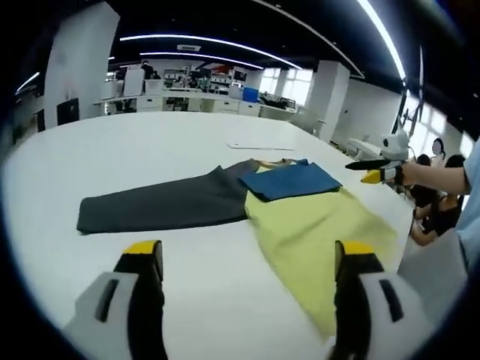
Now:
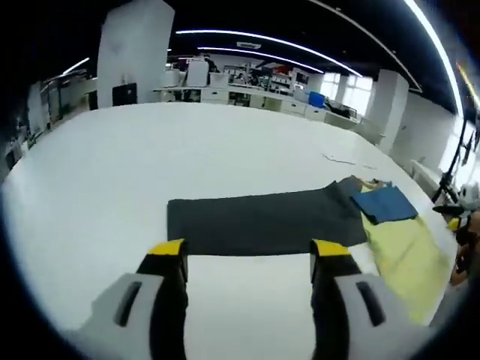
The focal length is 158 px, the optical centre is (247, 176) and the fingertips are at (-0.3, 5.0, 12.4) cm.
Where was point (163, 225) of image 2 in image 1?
[78, 219]
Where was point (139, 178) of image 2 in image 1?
[69, 187]
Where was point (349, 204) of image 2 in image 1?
[235, 185]
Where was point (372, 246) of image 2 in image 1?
[254, 222]
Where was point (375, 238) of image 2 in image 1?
[254, 213]
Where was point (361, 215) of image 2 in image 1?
[247, 194]
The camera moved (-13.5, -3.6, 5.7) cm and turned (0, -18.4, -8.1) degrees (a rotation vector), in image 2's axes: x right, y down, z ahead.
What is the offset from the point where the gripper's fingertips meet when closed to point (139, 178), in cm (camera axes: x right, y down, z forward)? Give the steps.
Match in image 1: (69, 187)
Lens distortion: too large to triangulate
Estimated depth ≈ 26.3 cm
Right of the camera ≈ -21.7 cm
Down from the camera ≈ 0.5 cm
Offset = (right, down, depth) − fingertips = (-21.7, 0.5, 26.3) − (-0.3, 5.0, 12.4) = (-21.4, -4.5, 13.9) cm
Between the fingers? no
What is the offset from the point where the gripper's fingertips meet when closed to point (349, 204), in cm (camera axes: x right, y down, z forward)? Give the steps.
Match in image 1: (235, 185)
Lens distortion: too large to triangulate
Estimated depth ≈ 27.8 cm
Right of the camera ≈ 21.7 cm
Down from the camera ≈ 5.9 cm
Offset = (right, down, depth) − fingertips = (21.7, 5.9, 27.8) − (-0.3, 5.0, 12.4) = (22.0, 0.9, 15.4) cm
Between the fingers? no
